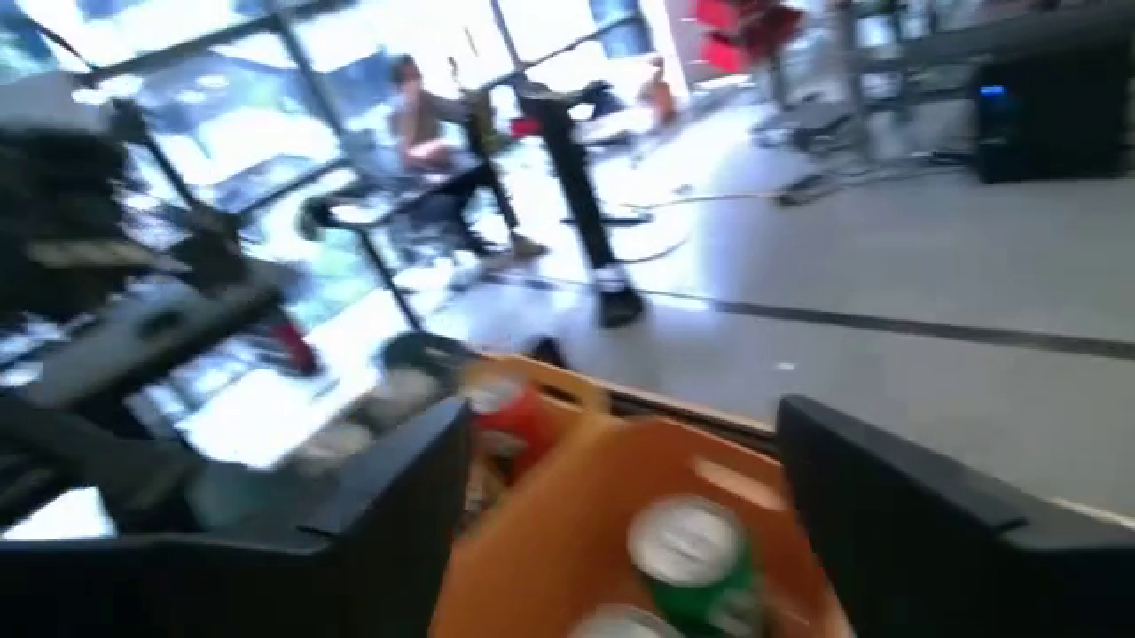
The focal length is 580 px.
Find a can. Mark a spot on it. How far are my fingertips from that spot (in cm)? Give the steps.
Where the fingertips would meet: pixel (635, 417), depth: about 10.9 cm
Can: pixel (687, 541), depth: about 30.7 cm
Ahead = object depth - fingertip depth = 30.7 - 10.9 = 19.8 cm
Right of the fingertips: about 4.7 cm
Down from the fingertips: about 10.0 cm
Total distance = sqrt(ahead^2 + right^2 + down^2) = sqrt(19.8^2 + 4.7^2 + 10.0^2) = 22.7 cm
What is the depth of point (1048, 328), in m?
1.631
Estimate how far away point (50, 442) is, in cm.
53.5
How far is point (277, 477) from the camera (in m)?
0.631
